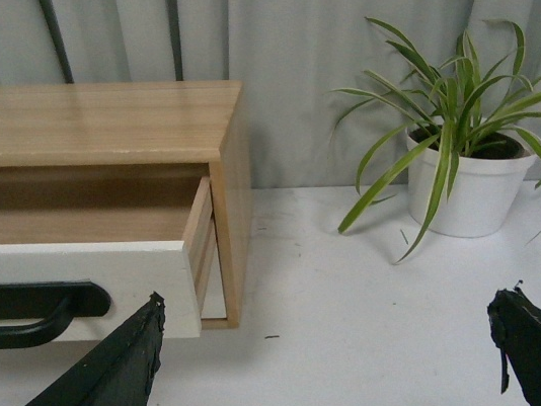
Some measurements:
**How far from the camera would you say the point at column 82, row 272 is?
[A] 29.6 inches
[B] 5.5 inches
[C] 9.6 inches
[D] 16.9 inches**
C

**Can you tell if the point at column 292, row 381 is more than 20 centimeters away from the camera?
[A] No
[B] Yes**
B

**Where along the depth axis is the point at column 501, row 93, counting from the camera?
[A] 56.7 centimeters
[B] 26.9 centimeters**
A

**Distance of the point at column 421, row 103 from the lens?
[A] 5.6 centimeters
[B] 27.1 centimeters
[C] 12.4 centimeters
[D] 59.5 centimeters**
D

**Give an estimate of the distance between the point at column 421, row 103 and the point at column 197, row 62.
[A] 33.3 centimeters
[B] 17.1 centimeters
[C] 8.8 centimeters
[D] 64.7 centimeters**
A

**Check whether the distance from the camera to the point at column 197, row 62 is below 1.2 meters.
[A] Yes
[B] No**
A

